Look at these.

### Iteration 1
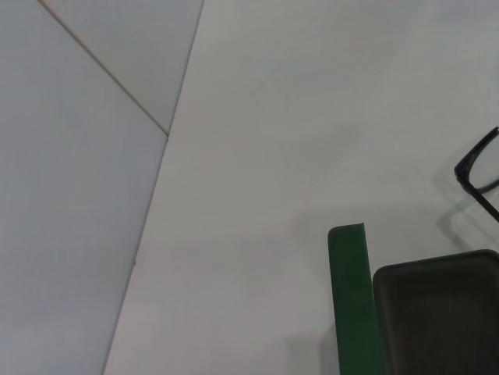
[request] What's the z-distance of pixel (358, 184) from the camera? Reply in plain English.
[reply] Close to 35.8 centimeters.
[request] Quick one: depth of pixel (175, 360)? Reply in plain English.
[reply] Maybe 35.0 centimeters.

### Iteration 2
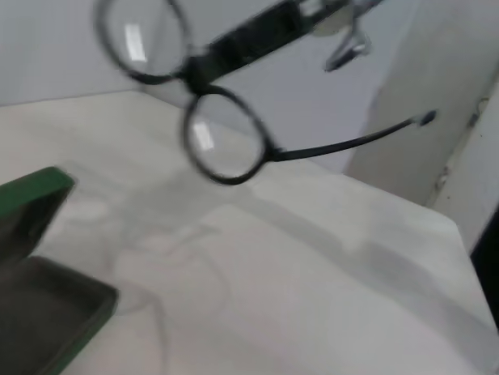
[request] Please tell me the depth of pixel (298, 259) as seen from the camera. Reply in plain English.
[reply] It's about 47.7 centimeters away.

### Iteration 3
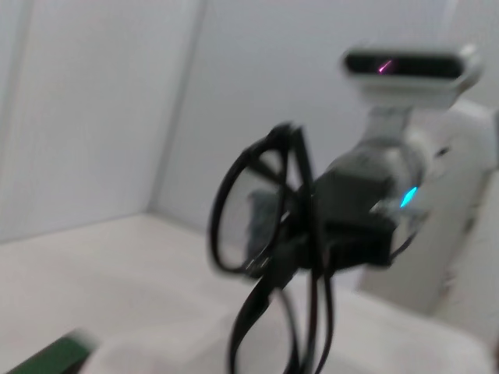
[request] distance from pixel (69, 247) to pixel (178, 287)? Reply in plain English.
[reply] It comes to 14.8 centimeters.
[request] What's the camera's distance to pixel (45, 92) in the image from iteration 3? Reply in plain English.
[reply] 52.7 centimeters or so.
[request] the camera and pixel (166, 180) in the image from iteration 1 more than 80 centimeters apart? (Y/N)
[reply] N

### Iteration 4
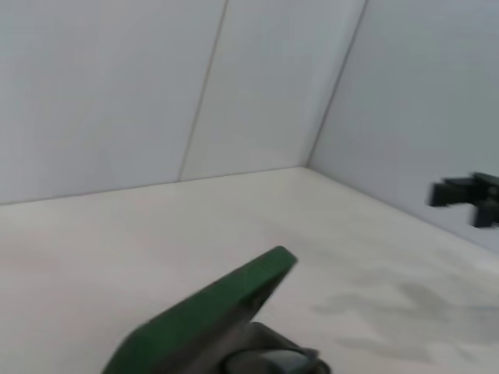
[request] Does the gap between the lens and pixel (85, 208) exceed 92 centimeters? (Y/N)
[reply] N
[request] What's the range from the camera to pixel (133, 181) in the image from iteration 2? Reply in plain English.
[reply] About 51.8 centimeters from the camera.
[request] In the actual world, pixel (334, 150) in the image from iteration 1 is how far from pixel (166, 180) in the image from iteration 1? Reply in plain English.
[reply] Straight line: 16.5 centimeters.

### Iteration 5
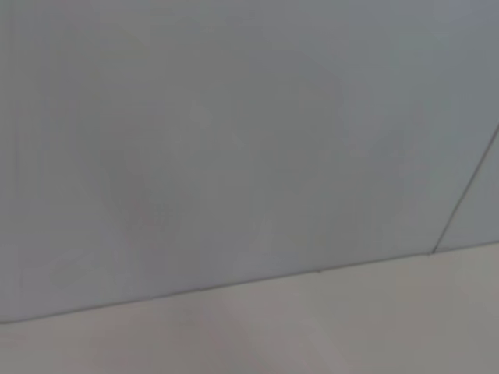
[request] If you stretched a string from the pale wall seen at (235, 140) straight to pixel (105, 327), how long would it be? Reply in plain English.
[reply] Estimated: 14.7 centimeters.
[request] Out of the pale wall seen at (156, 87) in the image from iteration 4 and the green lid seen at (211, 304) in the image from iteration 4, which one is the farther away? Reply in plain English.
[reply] The pale wall.
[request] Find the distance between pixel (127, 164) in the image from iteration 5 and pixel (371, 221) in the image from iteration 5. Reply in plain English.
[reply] 23.1 centimeters
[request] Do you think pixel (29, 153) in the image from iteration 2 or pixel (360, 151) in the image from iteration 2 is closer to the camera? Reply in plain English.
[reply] Going with pixel (29, 153) in the image from iteration 2.
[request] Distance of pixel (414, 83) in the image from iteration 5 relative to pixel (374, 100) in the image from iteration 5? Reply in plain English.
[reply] Just about 3.3 centimeters.
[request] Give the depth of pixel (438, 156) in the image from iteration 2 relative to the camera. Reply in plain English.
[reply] Estimated at 193.8 centimeters.
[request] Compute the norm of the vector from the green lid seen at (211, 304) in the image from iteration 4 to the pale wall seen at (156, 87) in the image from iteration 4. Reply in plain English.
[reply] Around 33.2 centimeters, point to point.
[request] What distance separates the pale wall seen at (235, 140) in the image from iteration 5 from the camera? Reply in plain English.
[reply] The depth is 29.6 centimeters.
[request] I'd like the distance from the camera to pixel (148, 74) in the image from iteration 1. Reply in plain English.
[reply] That's 46.5 centimeters.
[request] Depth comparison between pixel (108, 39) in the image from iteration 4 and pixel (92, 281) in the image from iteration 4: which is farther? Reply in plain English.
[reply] Pixel (108, 39) in the image from iteration 4, it's more distant.
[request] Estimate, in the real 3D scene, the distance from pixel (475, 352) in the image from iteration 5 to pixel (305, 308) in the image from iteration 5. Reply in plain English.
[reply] I get 13.4 centimeters.
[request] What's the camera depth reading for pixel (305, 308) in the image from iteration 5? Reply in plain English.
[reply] Estimated at 36.4 centimeters.
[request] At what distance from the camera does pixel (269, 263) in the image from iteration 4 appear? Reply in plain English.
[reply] Pixel (269, 263) in the image from iteration 4 sits about 28.7 centimeters away.
